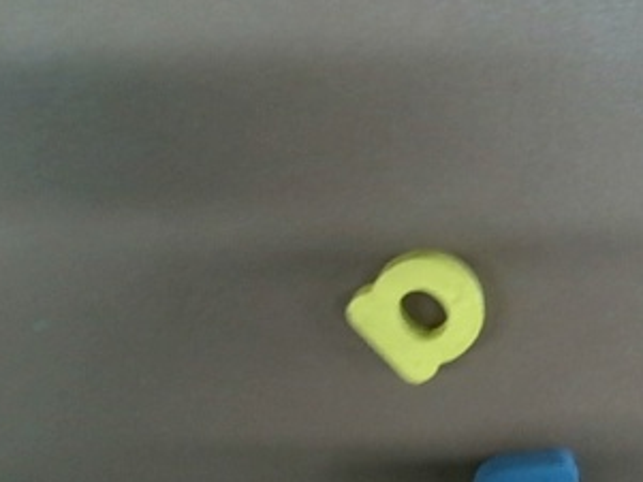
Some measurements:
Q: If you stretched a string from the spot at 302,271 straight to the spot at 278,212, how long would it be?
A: 1.4 cm
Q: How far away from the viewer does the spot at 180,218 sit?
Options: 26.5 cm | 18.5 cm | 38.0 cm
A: 18.5 cm
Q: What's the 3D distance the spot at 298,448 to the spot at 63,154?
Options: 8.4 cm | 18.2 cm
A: 8.4 cm
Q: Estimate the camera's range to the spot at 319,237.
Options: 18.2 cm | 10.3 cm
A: 18.2 cm
